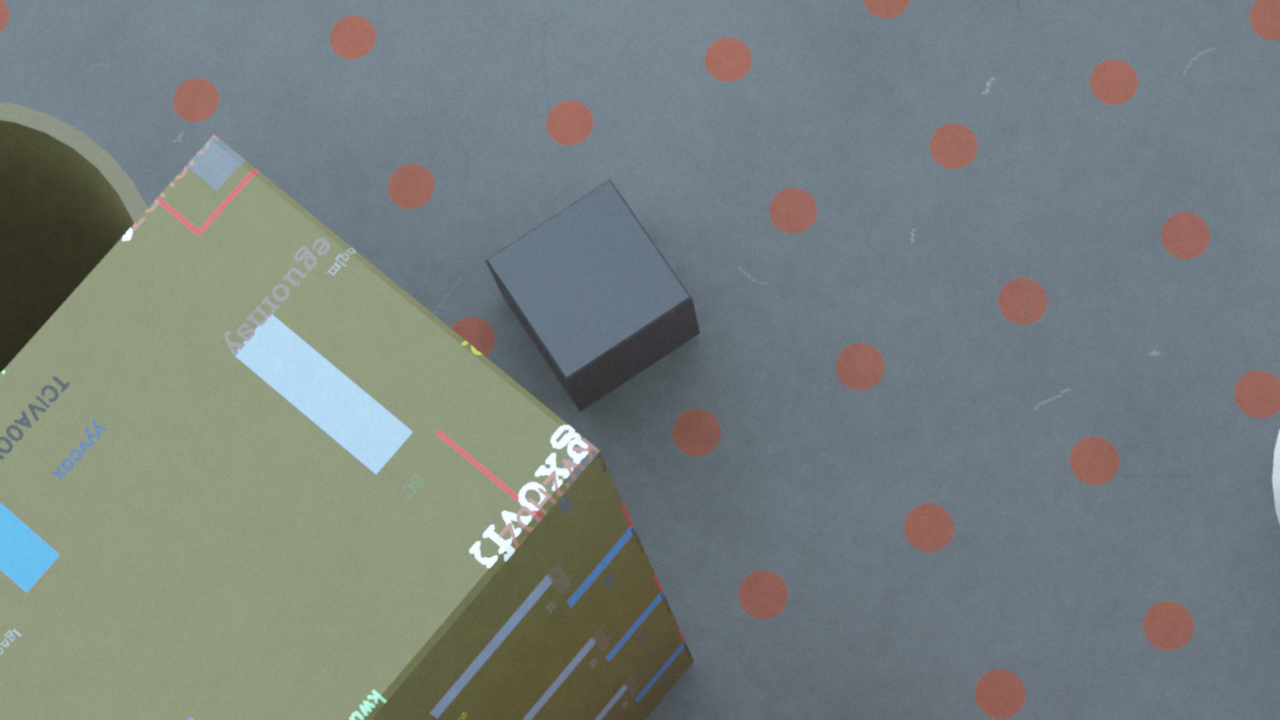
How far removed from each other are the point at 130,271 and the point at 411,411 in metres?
0.038

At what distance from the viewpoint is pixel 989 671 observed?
0.504 meters

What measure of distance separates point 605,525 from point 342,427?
4.5cm

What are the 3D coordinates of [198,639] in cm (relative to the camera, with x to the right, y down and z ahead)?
(-5.1, 3.2, 30.9)

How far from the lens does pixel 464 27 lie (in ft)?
1.776

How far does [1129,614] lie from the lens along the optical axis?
1.656ft

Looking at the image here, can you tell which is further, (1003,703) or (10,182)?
(1003,703)

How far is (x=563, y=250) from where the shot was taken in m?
0.500

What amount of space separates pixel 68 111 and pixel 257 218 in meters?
0.236

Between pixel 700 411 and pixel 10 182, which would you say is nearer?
pixel 10 182

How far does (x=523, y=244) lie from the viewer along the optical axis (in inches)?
19.71

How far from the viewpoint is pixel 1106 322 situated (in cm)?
51.8

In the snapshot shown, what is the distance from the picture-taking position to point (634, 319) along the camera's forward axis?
496mm

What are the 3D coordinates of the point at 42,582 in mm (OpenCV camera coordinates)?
(-69, 26, 312)

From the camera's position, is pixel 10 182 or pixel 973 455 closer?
pixel 10 182

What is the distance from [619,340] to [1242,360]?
0.120m

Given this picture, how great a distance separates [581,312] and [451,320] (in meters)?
0.040

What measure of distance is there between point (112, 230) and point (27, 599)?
16.8 centimetres

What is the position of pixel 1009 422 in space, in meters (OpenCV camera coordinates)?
(0.071, 0.012, 0.515)

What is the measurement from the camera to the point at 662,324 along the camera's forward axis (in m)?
0.500

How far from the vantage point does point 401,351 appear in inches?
12.42
